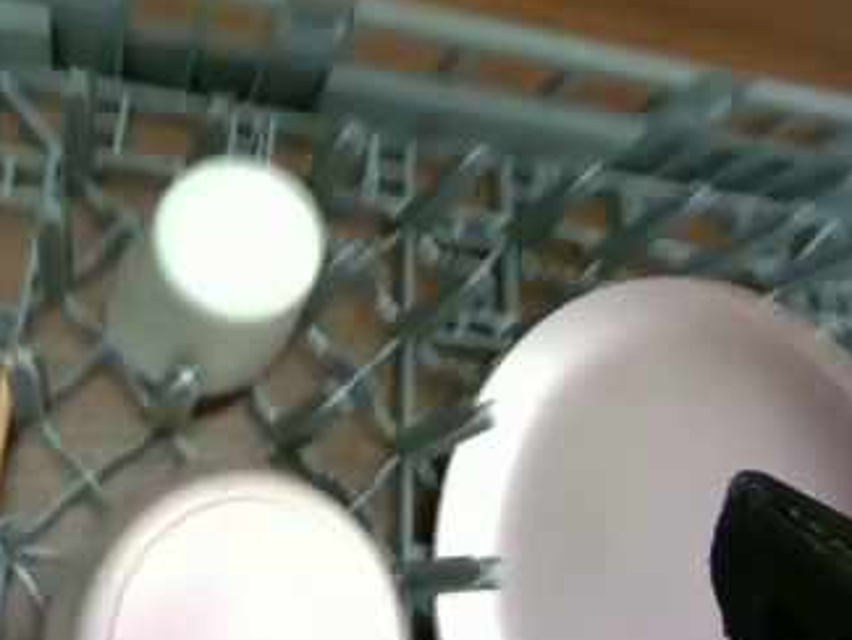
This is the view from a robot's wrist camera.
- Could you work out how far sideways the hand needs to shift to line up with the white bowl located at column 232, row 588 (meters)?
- For the fingers to line up with the white bowl located at column 232, row 588, the hand should shift 0.022 meters left.
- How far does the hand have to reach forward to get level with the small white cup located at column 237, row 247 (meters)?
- Along where the gripper points, the separation between its tips and the small white cup located at column 237, row 247 is 0.172 meters.
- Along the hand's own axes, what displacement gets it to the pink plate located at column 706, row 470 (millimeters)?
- The fingertips will meet the pink plate located at column 706, row 470 after a gripper-frame move of 128 millimeters right, 119 millimeters down and 140 millimeters forward.
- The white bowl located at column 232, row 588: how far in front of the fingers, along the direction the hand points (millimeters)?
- The forward offset of the white bowl located at column 232, row 588 from the gripper's fingertips along the approach axis is 110 millimeters.
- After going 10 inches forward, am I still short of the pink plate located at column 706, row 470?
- No.
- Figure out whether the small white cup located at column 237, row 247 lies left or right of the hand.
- To bring the tool in line with the small white cup located at column 237, row 247, nudge it left.
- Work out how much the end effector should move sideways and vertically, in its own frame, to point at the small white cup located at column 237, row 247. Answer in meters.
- The in-plane displacement from the gripper axis to the small white cup located at column 237, row 247 amounts to 0.023 meters left and 0.056 meters down.
